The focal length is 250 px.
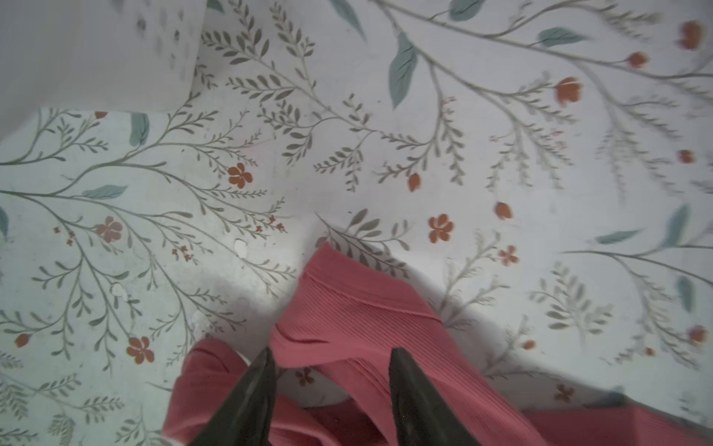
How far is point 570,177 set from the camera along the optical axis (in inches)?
5.79

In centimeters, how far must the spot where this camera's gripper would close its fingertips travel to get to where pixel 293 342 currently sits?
4.7

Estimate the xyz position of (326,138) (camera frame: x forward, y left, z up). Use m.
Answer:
(0.150, 0.007, 0.047)

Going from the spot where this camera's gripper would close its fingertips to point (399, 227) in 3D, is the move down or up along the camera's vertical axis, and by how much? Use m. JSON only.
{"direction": "up", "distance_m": 0.047}

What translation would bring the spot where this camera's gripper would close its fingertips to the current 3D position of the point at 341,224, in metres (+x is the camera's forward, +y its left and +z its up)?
(0.059, -0.002, 0.049)

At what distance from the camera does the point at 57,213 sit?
0.520 ft

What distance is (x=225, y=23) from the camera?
14.7cm

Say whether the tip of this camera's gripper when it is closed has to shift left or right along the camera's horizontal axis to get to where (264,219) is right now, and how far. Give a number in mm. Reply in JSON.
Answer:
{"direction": "left", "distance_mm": 44}

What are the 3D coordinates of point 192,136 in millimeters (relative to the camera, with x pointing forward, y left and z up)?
(153, 88, 48)

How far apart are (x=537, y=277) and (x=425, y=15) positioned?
0.16 m

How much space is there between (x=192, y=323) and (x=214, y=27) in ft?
0.56

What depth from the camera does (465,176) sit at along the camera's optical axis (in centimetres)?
14.9

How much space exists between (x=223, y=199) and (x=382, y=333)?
11.8 centimetres

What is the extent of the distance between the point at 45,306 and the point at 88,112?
12.1 centimetres

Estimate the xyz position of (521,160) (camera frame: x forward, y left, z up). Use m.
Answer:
(0.147, -0.109, 0.034)

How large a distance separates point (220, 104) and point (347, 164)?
0.273 feet

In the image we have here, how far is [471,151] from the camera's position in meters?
0.15

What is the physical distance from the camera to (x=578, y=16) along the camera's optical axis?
141 mm

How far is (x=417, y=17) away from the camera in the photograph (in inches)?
5.66

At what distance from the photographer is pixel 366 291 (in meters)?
0.14

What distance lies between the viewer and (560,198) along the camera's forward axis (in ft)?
0.49

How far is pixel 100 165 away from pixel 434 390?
0.687ft
